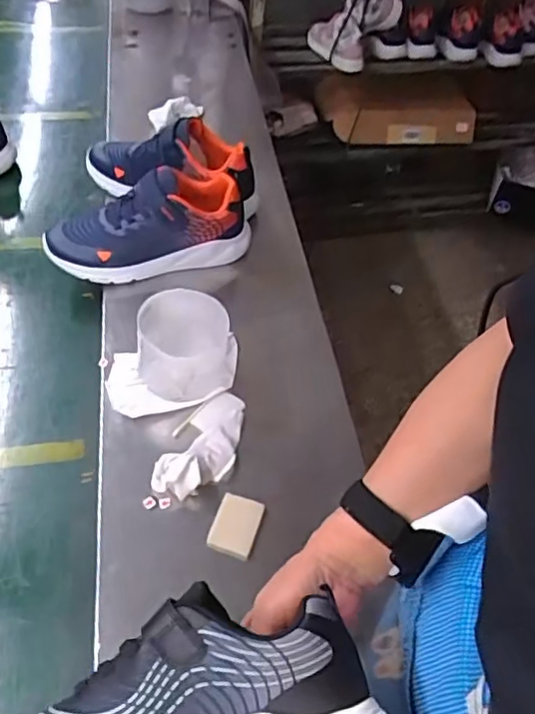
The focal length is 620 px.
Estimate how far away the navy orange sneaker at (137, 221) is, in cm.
77.2
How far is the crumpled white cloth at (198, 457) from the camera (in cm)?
62.8
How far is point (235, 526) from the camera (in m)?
0.581
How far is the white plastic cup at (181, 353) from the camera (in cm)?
66.7
